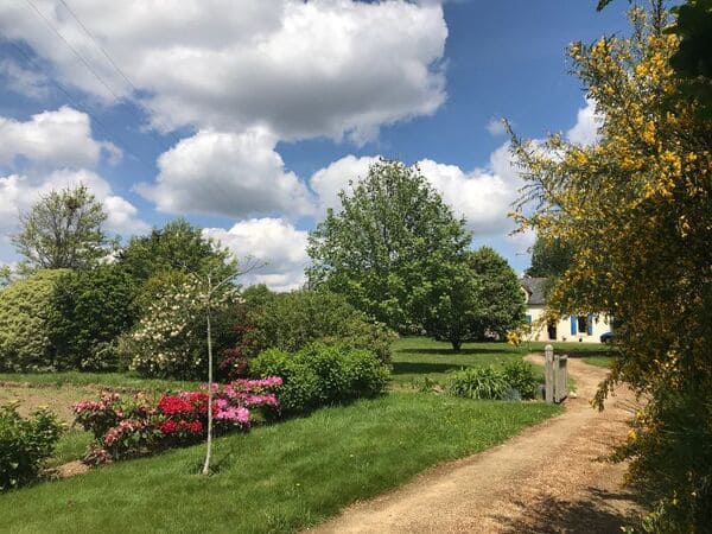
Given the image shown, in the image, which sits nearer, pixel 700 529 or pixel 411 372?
pixel 700 529

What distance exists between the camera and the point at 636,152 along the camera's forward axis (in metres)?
4.27

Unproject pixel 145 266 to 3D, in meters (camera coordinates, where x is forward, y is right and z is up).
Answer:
(39.09, -14.92, 0.04)

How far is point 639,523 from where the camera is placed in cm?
413

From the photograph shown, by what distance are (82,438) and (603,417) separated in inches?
402

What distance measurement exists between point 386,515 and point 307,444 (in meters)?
3.11

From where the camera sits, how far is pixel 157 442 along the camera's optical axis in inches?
380

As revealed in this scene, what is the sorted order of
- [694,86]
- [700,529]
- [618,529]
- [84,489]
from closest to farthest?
1. [694,86]
2. [700,529]
3. [618,529]
4. [84,489]

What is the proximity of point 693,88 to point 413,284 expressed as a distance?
716 inches

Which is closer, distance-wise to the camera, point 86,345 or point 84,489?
point 84,489

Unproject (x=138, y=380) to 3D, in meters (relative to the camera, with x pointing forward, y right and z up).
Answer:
(17.94, -7.08, -3.68)

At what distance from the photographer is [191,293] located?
58.3 ft

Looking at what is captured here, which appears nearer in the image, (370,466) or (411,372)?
(370,466)

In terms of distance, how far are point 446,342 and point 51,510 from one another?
42715 mm

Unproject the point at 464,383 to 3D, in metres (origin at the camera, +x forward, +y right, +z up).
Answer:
(13.66, 2.69, -2.89)

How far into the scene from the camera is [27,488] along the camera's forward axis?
7.88 meters

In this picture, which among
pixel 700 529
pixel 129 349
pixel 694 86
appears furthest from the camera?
pixel 129 349

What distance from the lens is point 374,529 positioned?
19.2 ft

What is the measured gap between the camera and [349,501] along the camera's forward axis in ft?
22.2

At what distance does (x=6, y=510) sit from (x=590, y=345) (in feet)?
122

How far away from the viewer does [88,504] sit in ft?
22.3

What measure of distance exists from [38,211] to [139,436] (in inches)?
1377

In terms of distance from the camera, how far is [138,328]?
19.2 metres
